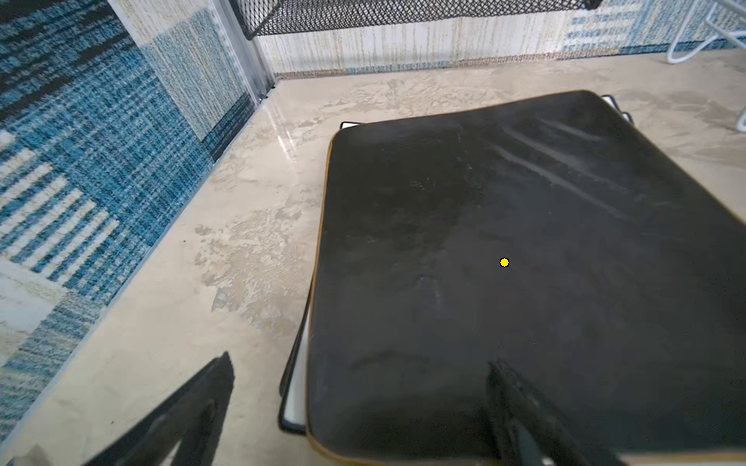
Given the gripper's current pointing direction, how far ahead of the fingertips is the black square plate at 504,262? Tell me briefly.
4.4 centimeters forward.
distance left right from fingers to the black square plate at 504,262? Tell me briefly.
Roughly 7.3 centimeters to the right.
